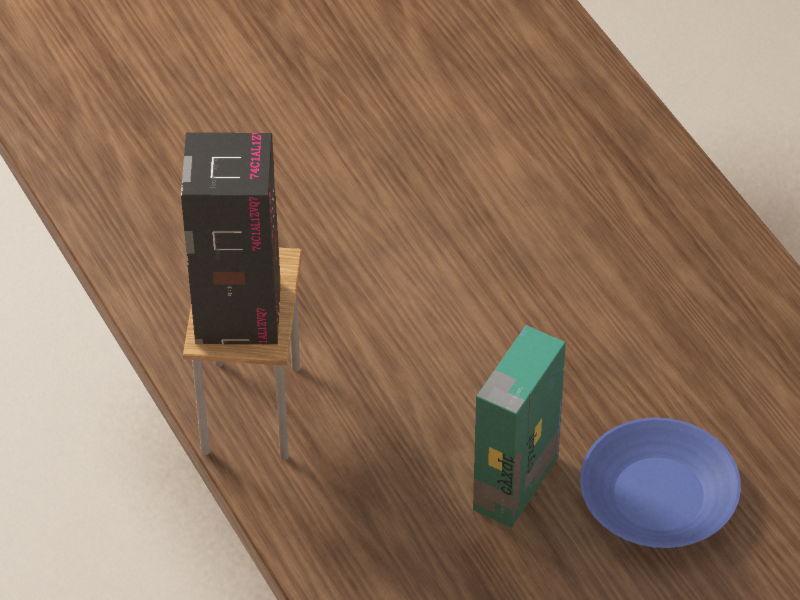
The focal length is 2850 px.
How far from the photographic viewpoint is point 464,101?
294.1 cm

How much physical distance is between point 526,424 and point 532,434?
33mm

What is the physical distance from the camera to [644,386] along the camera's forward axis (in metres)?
2.704

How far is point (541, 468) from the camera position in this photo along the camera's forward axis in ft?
8.571

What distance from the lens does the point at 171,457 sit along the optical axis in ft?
11.259

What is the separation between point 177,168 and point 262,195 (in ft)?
1.705

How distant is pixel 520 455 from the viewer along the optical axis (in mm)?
2531

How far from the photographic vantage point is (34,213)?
12.077 ft

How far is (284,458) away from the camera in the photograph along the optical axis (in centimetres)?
264.9

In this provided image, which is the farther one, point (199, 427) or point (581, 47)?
point (581, 47)

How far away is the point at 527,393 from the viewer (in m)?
2.482

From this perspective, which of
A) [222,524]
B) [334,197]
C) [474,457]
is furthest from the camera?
[222,524]

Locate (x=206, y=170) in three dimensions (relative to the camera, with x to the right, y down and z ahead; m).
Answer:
(-0.163, -0.109, 2.396)

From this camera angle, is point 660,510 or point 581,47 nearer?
point 660,510

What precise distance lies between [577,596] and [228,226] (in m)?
0.470

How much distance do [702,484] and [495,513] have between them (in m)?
0.195

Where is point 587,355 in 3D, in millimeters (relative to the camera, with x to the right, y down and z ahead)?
(179, 53, 2728)
